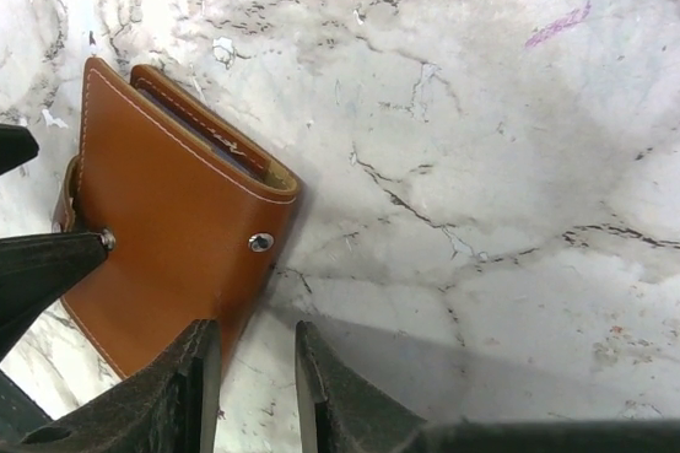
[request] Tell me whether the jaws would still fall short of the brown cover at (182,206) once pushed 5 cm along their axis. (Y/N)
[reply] N
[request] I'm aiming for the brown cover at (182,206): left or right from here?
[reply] left
